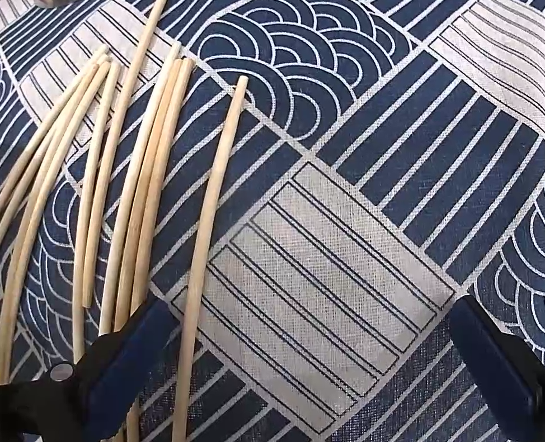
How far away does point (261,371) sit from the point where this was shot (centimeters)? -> around 11.3 centimeters
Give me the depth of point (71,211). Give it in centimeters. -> around 13.1 centimeters
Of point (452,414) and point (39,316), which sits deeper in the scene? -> point (39,316)
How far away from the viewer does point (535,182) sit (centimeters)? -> around 11.0 centimeters
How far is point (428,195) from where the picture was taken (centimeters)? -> around 11.5 centimeters
